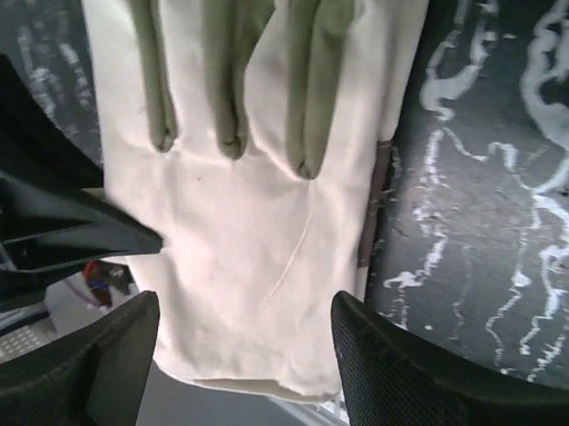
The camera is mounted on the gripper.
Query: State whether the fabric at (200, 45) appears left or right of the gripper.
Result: Left
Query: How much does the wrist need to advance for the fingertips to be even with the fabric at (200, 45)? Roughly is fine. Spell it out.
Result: Four inches
